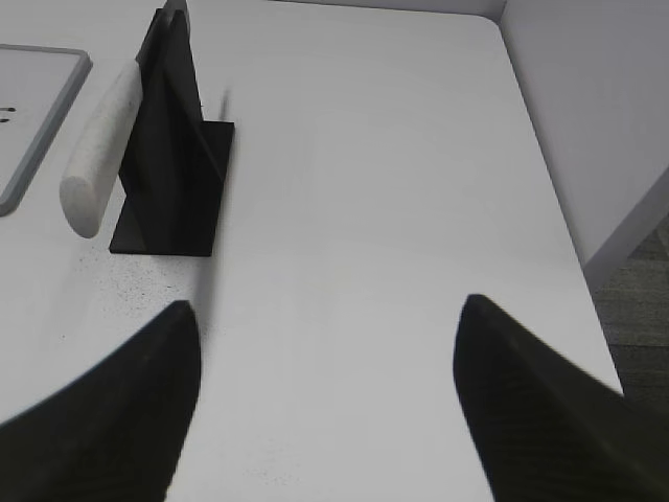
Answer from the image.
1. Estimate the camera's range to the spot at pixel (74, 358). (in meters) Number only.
0.351
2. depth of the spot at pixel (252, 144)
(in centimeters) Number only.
49.0
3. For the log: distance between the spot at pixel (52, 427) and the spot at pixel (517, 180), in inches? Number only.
18.5
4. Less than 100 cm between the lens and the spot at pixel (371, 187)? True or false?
true
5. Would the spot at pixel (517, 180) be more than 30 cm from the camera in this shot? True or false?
true
